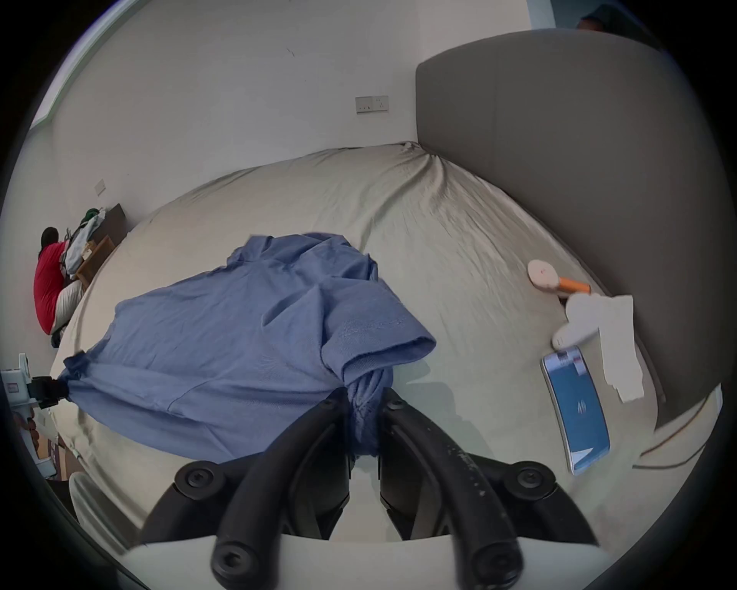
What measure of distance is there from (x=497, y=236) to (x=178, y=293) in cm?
62.6

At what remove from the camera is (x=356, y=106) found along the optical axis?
2.928ft

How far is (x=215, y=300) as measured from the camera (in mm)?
288

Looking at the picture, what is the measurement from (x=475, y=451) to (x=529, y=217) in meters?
0.506

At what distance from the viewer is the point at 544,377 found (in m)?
0.192

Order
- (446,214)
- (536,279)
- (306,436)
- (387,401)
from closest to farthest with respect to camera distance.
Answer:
1. (306,436)
2. (387,401)
3. (536,279)
4. (446,214)

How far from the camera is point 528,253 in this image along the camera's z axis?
334 mm

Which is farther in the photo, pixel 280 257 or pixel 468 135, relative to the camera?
pixel 468 135

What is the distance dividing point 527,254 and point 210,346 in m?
0.531

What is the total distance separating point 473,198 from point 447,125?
1.501ft

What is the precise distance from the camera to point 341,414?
83 mm

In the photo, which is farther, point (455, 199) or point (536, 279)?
point (455, 199)

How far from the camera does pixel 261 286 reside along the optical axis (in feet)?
0.952

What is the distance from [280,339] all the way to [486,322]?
242mm

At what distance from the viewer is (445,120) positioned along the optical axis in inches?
25.94

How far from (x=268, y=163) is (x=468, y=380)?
140.3 cm

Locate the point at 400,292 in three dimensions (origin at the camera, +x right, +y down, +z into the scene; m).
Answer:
(0.044, -0.005, 0.296)

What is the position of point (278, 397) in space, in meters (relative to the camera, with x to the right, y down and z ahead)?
(-0.087, 0.098, 0.184)

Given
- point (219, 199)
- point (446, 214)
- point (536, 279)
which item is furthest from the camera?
point (219, 199)

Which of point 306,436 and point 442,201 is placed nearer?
point 306,436

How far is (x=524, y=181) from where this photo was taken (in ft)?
1.305

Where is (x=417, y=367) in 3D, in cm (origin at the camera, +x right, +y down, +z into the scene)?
(5.2, 7.6, 22.3)

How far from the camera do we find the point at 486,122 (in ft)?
1.444
